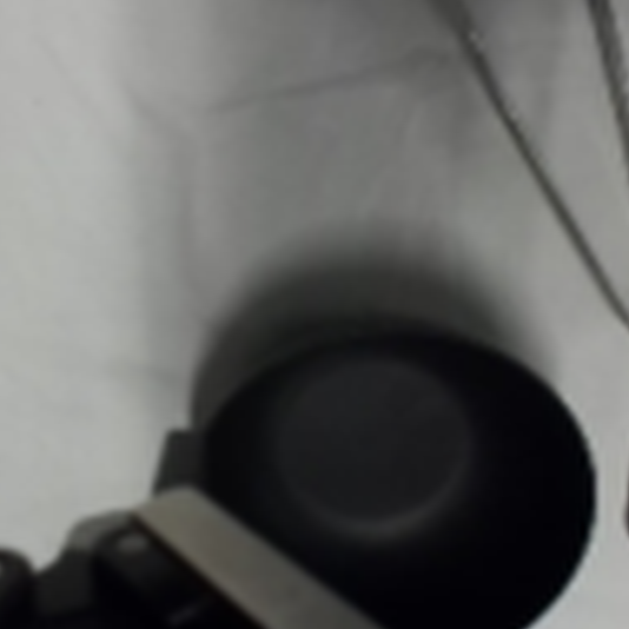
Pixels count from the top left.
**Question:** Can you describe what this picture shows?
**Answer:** A blurry close-up shows a dark, round, open container against a pale surface, with part of a black and grey gripper at the lower left and thin dark rods or wires at the upper right.

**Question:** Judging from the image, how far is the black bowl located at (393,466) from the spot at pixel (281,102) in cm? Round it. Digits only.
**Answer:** 18

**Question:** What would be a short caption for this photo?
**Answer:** Black round container near a gripper

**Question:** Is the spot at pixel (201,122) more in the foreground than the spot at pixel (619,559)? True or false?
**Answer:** True.

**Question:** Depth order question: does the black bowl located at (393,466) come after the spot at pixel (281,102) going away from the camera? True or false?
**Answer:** True.

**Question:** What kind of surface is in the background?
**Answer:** A plain, pale grey or white surface

